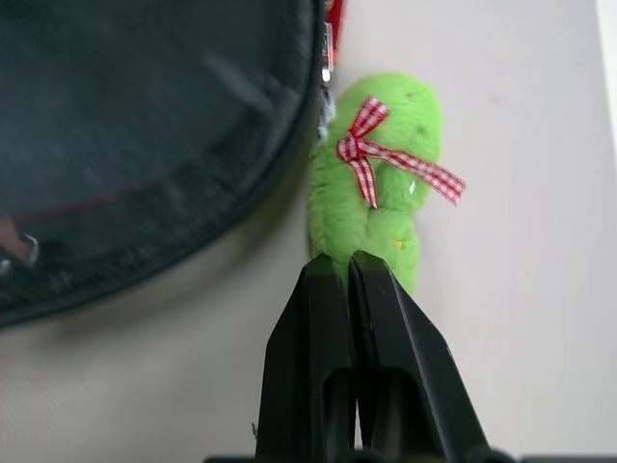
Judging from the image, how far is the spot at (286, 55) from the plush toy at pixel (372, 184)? 4.8 centimeters
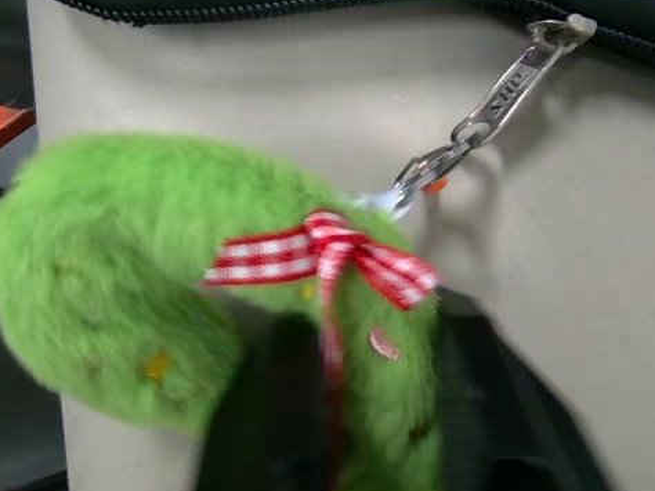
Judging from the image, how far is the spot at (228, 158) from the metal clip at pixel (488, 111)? 5.8 centimeters
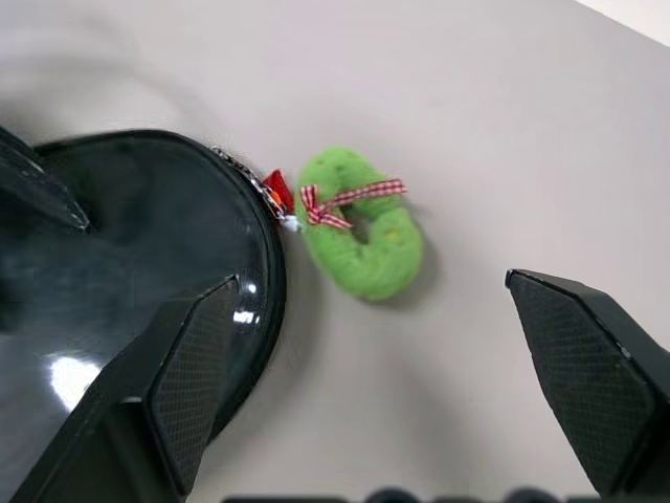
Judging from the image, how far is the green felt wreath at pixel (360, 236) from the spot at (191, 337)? 13.4 centimeters
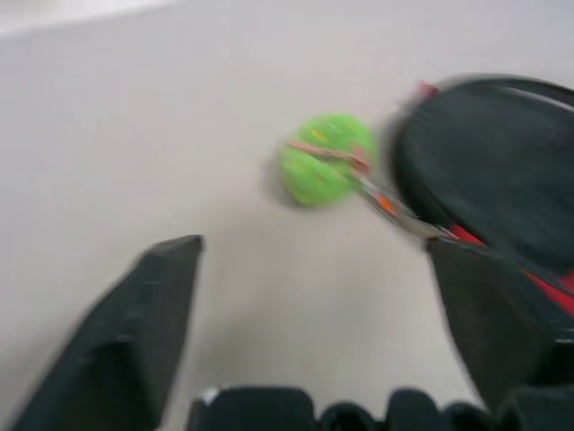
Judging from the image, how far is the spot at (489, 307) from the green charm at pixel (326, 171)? 14.5 centimeters
